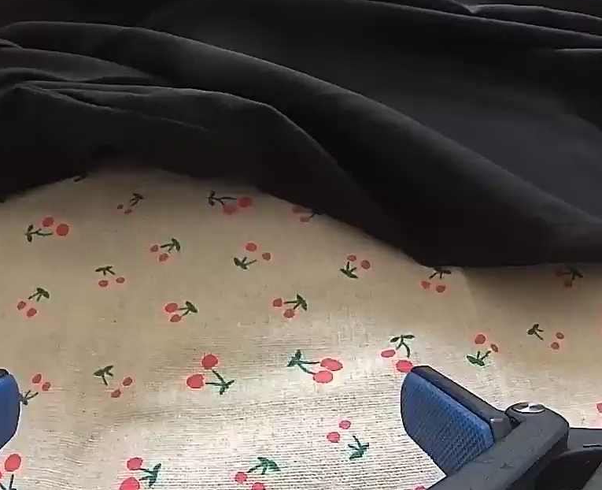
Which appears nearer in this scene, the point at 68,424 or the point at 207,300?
the point at 68,424

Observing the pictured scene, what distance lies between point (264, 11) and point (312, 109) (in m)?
0.120

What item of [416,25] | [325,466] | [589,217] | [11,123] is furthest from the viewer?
[416,25]

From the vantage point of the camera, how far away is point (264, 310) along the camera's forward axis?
8.05 inches

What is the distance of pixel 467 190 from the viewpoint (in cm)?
18.7

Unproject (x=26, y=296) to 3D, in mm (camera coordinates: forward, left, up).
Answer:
(206, 104, -20)

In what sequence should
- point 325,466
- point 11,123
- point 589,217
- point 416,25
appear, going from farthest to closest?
point 416,25 > point 11,123 > point 589,217 > point 325,466

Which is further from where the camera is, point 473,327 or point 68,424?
point 473,327

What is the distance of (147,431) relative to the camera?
0.546ft

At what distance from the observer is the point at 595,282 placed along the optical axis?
0.708 ft

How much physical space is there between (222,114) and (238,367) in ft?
0.302

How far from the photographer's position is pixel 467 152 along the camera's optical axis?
7.69 inches

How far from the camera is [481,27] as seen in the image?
11.52 inches

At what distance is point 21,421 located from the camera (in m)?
0.164

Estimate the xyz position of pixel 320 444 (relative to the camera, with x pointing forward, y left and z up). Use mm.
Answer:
(167, -7, -59)

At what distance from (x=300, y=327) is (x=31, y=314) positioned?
0.099 m

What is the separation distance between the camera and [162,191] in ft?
0.812

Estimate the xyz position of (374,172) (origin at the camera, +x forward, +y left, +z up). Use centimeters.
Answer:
(20.3, -2.6, 2.5)

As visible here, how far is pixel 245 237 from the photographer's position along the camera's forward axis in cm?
23.0

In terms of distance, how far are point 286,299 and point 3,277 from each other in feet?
0.369

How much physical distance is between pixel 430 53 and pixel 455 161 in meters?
0.129

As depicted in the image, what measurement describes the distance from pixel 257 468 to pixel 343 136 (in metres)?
0.114

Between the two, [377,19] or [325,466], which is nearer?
[325,466]
